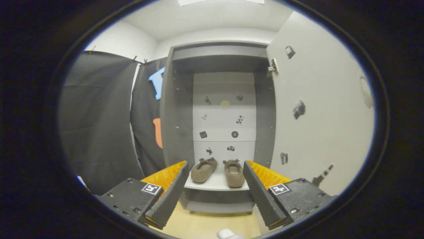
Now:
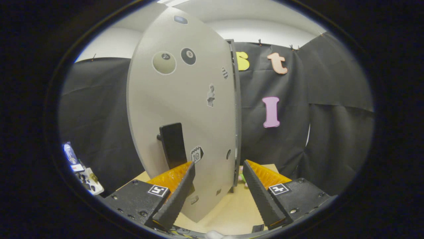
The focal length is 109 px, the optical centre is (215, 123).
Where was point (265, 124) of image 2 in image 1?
hidden
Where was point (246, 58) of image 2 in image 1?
hidden
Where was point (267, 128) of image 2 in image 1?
hidden
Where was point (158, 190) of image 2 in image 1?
on the gripper
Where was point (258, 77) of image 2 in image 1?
hidden
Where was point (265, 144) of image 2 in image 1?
hidden
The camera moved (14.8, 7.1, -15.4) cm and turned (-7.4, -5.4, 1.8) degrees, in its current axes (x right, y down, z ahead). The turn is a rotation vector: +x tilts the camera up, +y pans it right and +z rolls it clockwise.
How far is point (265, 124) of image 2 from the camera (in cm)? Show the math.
Same point in image 1: hidden, so can't triangulate
Estimated depth ≈ 93.0 cm
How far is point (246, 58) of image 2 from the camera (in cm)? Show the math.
Same point in image 1: hidden, so can't triangulate
Estimated depth ≈ 85.2 cm
